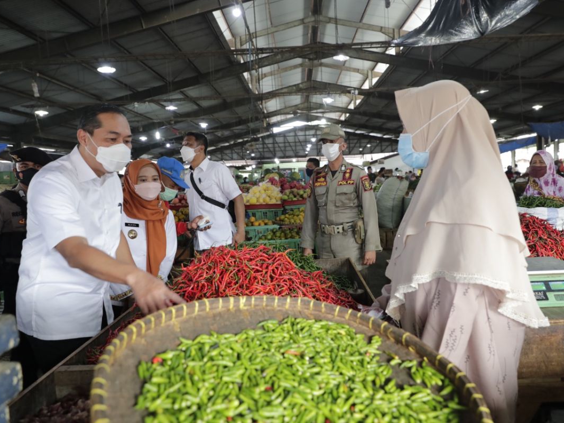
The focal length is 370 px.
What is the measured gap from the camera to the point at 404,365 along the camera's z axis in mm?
1417

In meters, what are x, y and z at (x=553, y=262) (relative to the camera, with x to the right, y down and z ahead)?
(1.82, 0.34, 2.43)

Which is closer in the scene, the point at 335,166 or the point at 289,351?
the point at 289,351

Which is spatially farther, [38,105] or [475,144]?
[38,105]

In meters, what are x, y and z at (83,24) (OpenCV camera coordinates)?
(-4.72, -4.44, 8.90)

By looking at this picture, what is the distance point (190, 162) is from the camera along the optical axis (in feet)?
14.8

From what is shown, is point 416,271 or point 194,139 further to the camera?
point 194,139

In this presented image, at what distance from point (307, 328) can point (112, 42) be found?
34.7ft

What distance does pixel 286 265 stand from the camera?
2.54m

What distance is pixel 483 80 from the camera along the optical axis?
44.3 feet

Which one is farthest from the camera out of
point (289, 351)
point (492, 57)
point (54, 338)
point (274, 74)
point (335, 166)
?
point (274, 74)

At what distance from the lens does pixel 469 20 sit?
5.15 m

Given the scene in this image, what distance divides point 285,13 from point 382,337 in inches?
501

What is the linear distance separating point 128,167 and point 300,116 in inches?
1079

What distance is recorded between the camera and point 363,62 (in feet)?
55.2

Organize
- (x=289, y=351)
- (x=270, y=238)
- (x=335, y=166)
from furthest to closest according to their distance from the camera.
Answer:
(x=270, y=238), (x=335, y=166), (x=289, y=351)

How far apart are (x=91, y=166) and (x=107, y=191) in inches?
9.0

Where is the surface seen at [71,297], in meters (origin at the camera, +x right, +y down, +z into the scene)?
(-1.21, 0.49, 2.16)

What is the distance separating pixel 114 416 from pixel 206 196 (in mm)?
3374

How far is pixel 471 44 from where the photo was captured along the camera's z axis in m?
11.1

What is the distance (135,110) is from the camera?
17736 mm

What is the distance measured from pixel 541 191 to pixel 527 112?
1896cm

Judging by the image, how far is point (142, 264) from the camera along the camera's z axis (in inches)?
121
